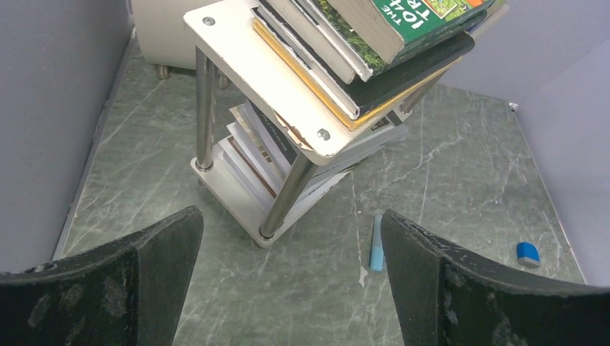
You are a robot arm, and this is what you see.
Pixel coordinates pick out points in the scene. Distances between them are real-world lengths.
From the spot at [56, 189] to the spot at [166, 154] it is 7.1 in.
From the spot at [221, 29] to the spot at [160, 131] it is 15.0 in.
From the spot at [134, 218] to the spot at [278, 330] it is 12.2 in.
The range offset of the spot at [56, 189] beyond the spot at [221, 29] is 6.9 in.
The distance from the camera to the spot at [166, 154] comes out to 23.4 in.
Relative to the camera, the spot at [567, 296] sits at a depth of 1.7 in.
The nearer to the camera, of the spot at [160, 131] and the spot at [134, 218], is the spot at [134, 218].
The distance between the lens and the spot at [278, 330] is 20.1 in.
